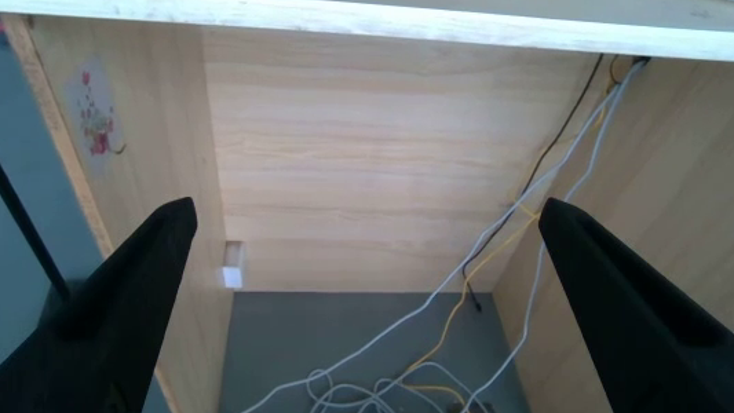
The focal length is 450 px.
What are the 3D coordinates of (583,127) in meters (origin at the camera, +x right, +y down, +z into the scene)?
(0.421, -0.151, 0.941)

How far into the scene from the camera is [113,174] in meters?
0.404

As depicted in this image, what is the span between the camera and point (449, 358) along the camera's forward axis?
1.166 meters

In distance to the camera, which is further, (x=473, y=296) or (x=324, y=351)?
(x=473, y=296)

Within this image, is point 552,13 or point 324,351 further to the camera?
point 324,351

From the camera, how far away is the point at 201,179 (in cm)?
78.2

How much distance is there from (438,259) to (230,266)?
52.4cm

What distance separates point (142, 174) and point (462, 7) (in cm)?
36.4

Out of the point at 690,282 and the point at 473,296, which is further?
the point at 473,296

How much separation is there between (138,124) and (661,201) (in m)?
0.776

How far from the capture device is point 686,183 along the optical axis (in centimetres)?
73.7

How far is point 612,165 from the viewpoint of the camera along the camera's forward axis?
88.7cm

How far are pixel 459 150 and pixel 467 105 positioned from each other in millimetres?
105

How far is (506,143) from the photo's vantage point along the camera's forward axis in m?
0.976

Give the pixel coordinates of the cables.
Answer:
(444,375)

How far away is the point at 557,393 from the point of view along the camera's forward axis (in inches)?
40.03

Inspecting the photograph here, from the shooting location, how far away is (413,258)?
1196mm

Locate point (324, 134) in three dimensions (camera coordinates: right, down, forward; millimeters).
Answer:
(-81, -136, 903)
